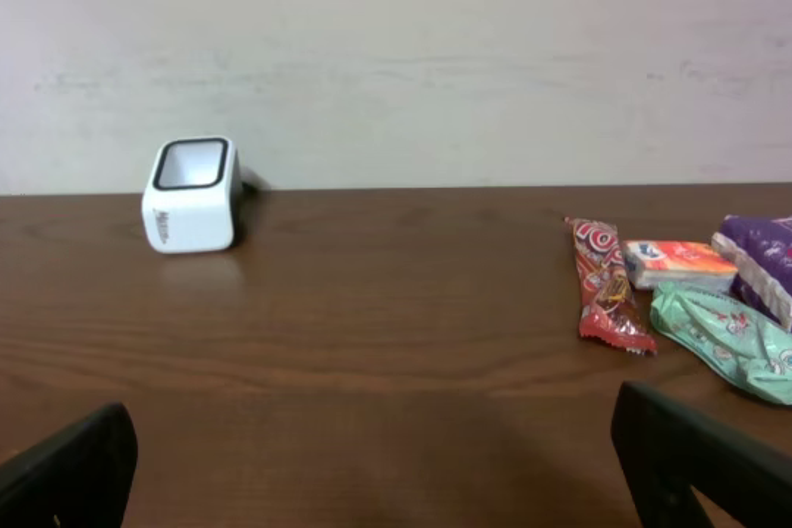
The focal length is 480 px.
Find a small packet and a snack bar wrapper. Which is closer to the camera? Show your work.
Small packet: pixel (757, 357), depth ≈ 29.2 cm
Snack bar wrapper: pixel (610, 321), depth ≈ 33.9 cm
Depths: 29.2 < 33.9
Closer to the camera: small packet
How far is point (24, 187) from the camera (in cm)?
65.0
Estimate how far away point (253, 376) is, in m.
0.34
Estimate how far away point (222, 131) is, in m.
0.59
